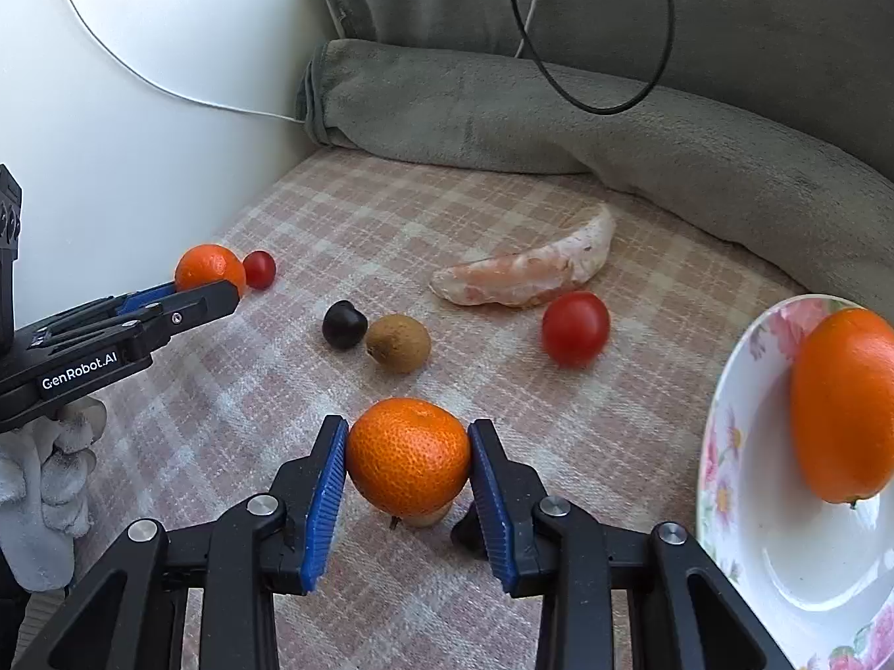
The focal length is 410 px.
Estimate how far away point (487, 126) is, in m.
0.251
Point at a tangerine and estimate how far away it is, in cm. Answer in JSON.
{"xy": [409, 464], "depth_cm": 10.2}
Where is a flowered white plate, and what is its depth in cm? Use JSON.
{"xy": [730, 438], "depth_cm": 10.7}
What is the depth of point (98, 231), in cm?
25.9
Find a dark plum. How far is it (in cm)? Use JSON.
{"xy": [343, 323], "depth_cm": 20.6}
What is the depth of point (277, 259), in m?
0.279
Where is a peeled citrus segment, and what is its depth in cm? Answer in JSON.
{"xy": [526, 277], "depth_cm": 18.6}
